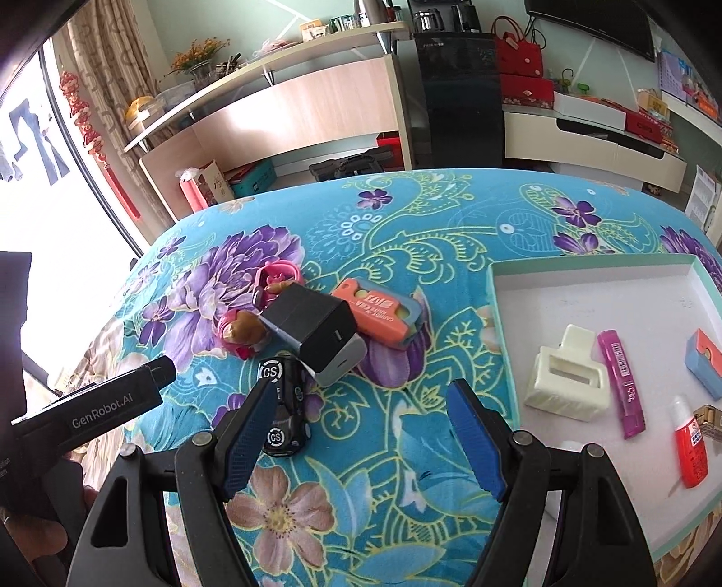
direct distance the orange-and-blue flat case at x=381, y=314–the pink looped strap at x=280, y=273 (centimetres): 12.9
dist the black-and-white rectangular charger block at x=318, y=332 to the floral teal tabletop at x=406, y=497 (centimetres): 10.9
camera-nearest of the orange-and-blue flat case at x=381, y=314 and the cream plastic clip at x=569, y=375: cream plastic clip
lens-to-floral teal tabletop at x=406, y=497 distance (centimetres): 12.8
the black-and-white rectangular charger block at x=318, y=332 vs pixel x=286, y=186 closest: black-and-white rectangular charger block at x=318, y=332
